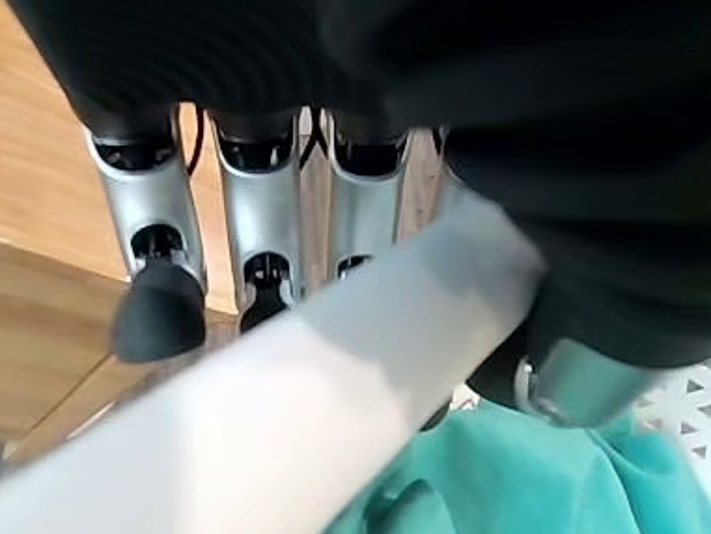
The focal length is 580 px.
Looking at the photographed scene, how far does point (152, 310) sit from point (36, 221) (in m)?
0.227

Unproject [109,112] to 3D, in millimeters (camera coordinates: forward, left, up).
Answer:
(84, 35, 21)

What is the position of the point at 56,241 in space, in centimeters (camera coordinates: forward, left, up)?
(30.3, 15.6, 1.3)

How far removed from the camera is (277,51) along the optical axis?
2.91 inches

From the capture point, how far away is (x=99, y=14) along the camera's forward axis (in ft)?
0.216

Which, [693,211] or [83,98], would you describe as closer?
[693,211]

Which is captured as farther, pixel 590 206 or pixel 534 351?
pixel 534 351

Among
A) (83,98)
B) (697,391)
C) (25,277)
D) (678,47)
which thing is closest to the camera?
(678,47)

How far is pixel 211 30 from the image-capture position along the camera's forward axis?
0.232ft

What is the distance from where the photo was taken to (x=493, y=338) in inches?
3.36

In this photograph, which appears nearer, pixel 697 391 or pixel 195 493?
pixel 195 493

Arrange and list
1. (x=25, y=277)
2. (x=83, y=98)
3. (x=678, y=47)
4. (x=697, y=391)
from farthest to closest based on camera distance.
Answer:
(x=25, y=277) > (x=697, y=391) > (x=83, y=98) > (x=678, y=47)

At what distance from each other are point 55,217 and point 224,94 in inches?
10.39

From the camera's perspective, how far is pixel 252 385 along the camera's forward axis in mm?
62

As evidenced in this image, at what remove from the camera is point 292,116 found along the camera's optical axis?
97 mm

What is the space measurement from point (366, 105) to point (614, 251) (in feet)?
0.120

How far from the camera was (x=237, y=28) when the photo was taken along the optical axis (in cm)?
7.1

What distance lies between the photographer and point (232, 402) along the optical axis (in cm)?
6.1

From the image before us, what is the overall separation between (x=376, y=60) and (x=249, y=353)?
0.034 metres

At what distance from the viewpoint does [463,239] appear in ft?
0.286

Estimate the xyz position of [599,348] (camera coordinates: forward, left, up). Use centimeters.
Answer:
(7.6, -3.1, -1.1)

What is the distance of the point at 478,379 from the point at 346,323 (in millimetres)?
36
